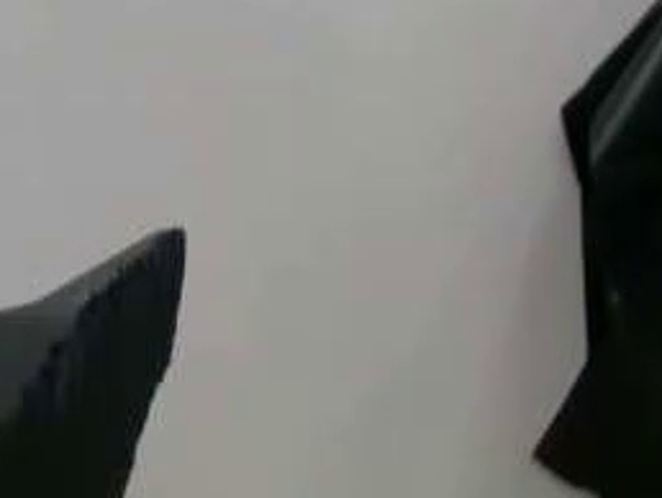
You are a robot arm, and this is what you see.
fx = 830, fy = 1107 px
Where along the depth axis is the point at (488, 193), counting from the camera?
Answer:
21.0 in
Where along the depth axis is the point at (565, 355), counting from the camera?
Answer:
21.5 in
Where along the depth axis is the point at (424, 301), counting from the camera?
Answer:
21.3 in
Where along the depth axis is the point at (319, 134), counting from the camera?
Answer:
20.9 in
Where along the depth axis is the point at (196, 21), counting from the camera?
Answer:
20.5 in
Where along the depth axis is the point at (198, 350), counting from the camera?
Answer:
21.5 in
